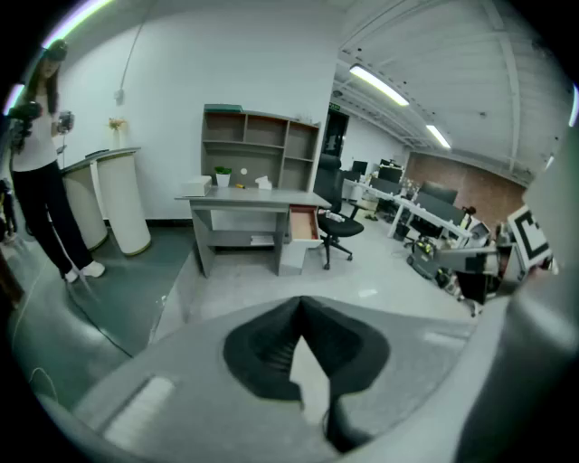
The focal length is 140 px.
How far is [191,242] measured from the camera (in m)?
0.944

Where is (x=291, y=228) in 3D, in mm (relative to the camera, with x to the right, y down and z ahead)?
(-10, -8, 847)

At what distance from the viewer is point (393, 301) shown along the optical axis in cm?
104.2

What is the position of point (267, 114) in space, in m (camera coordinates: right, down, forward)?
(-0.189, -0.837, 0.808)

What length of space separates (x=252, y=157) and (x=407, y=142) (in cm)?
544.8

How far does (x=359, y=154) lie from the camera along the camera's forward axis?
3.539m

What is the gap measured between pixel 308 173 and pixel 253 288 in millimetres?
1080

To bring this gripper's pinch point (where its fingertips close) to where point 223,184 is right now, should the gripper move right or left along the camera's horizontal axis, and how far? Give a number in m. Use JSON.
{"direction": "left", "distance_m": 0.533}

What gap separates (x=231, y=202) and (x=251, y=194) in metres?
0.144

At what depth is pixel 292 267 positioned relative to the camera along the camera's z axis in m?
1.212

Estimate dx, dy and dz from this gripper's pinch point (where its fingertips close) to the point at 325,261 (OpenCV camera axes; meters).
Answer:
(0.343, 0.303, 1.353)

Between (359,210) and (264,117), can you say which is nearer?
(264,117)

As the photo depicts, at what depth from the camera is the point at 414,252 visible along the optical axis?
154.1 centimetres

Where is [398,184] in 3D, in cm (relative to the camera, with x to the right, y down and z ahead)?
(192.2, -81.9, 207.4)

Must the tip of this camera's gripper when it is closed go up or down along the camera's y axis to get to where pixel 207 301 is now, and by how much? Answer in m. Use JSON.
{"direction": "down", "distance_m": 0.476}

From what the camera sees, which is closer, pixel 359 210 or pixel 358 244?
pixel 358 244

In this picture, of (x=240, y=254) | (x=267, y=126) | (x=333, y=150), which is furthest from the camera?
(x=333, y=150)

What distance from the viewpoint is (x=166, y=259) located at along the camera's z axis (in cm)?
73.1

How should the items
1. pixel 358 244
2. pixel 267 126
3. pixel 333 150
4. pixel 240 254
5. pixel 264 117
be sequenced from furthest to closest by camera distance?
pixel 333 150
pixel 358 244
pixel 240 254
pixel 267 126
pixel 264 117

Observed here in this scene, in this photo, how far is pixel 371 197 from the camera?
294.5 cm

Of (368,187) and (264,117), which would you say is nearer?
(264,117)

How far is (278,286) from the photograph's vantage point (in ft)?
3.589

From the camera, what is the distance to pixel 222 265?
1.178m

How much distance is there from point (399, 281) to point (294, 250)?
1290 mm

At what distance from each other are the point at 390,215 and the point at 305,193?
3709 millimetres

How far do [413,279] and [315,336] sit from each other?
2.006 meters

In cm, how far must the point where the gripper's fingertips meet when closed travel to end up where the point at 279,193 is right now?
91.6
